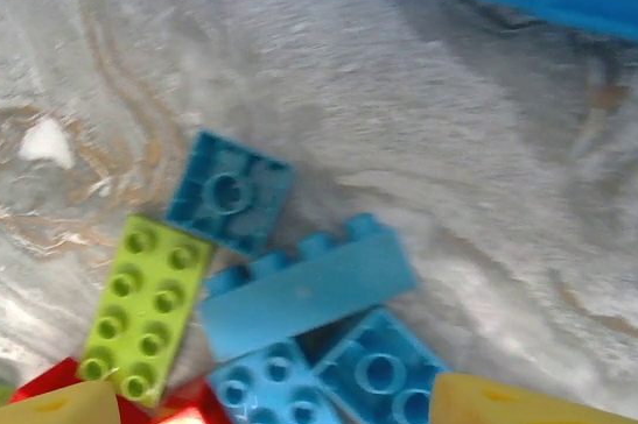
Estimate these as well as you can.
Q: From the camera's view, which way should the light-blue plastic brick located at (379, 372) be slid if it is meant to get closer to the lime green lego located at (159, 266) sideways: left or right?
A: left
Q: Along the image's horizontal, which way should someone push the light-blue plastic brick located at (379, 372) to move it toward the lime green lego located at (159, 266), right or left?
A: left
